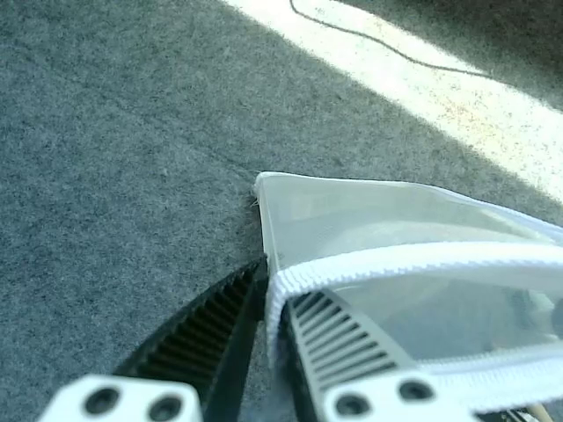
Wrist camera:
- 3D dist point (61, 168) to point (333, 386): 0.298 m
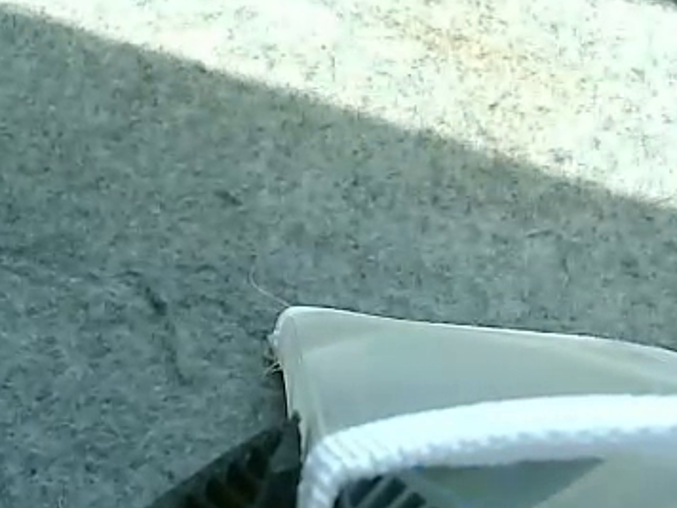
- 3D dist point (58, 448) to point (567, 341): 0.182 m
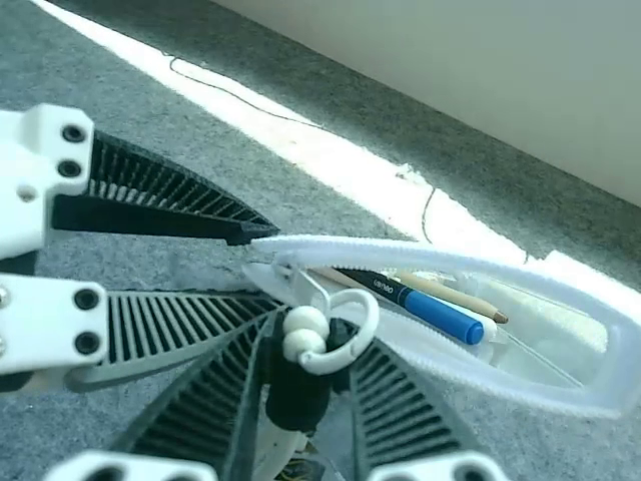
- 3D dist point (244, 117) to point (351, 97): 0.124 m
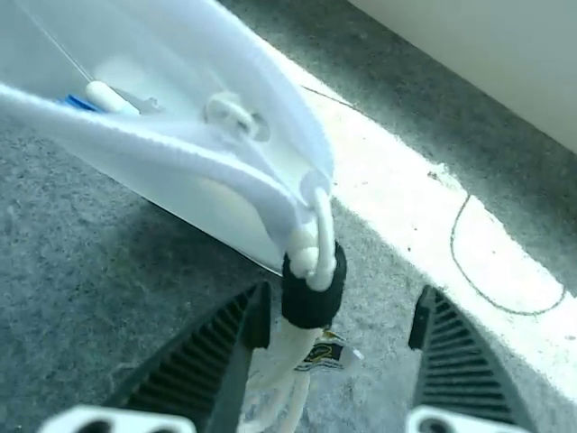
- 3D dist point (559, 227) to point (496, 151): 0.084 m
